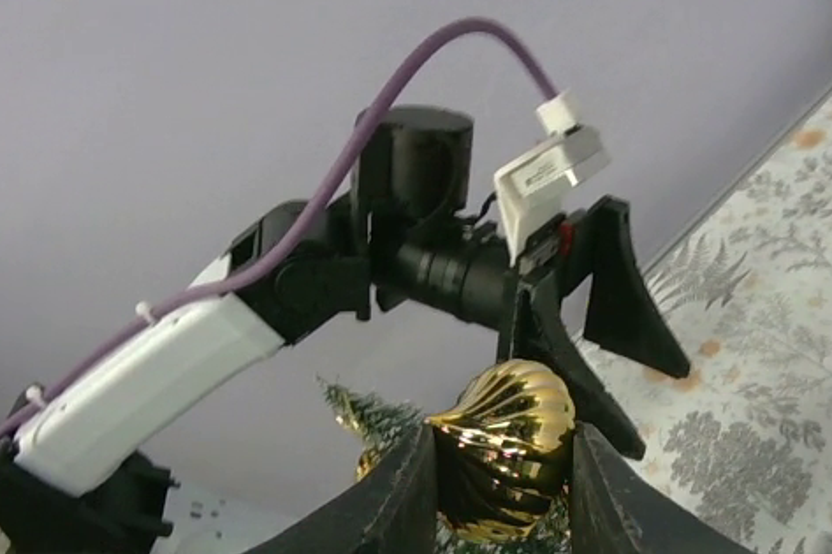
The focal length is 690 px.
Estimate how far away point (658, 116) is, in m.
0.810
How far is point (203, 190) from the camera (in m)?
0.695
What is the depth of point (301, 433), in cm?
87.9
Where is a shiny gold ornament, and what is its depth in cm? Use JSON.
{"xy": [503, 440], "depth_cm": 13.2}
